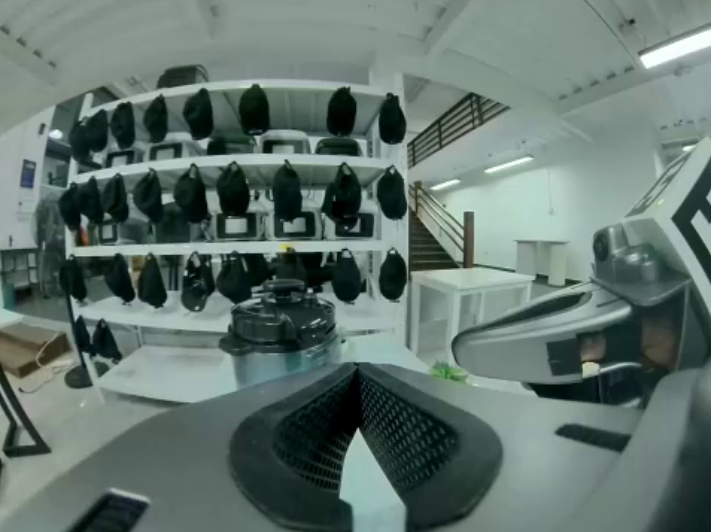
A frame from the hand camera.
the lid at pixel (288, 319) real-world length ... 21.7 cm
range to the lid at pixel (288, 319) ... 41.6 cm
